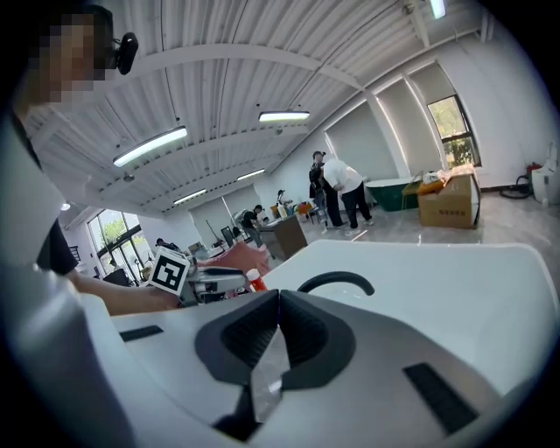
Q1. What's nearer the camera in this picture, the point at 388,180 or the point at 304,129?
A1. point at 388,180

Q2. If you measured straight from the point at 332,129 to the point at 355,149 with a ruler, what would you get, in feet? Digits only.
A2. 3.1

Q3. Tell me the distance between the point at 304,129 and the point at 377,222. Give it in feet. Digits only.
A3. 10.8

